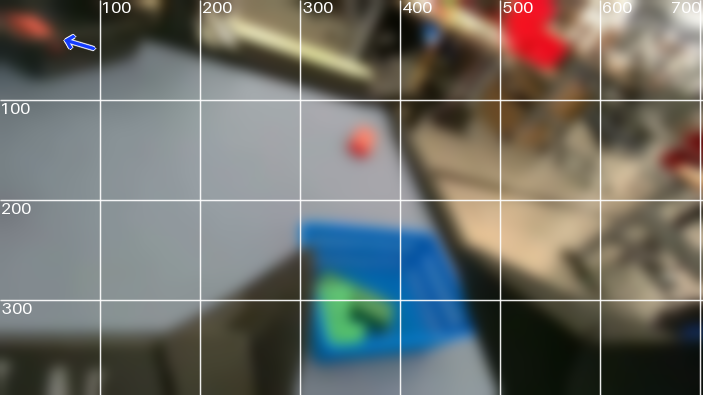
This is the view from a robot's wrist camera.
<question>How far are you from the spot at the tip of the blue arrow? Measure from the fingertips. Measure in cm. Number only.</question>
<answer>42.2</answer>
